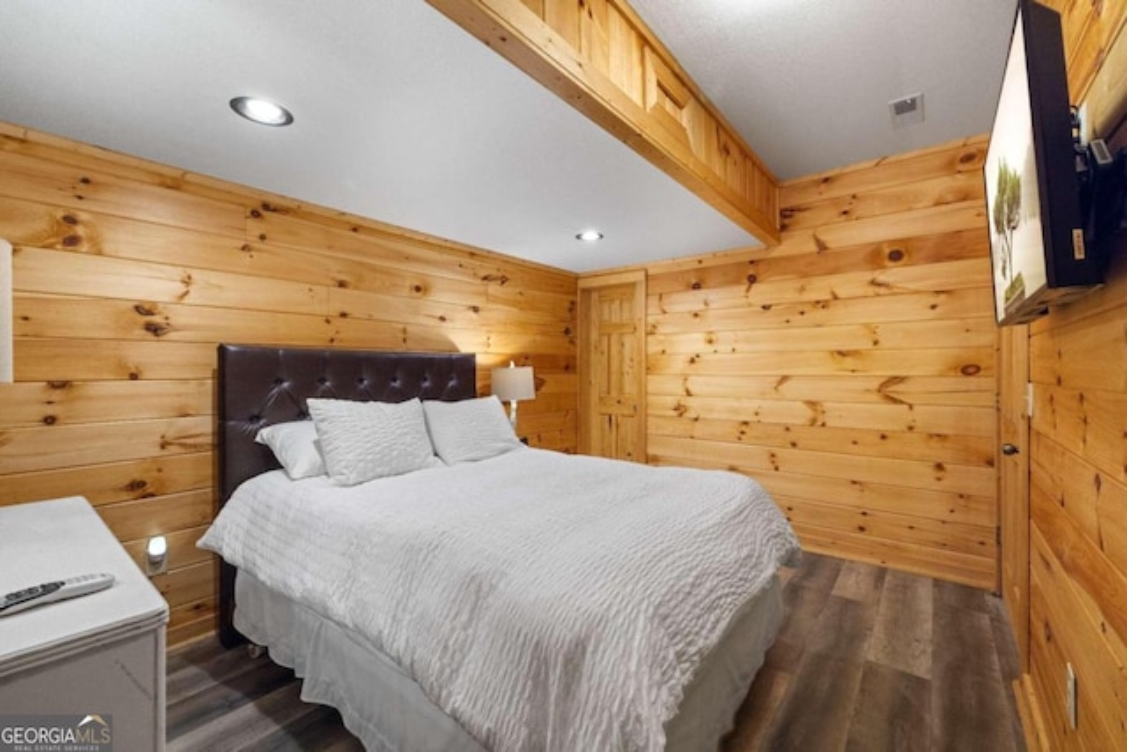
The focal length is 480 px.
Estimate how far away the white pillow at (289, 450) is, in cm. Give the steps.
Edges: (254, 441), (315, 427)
Physical span ≈ 28.6 cm
Apparent span = sqrt((315 - 254)^2 + (441 - 427)^2) = 63 px
Depth = focal length * physical span / apparent span = 480 * 28.6 / 63 = 217.9 cm
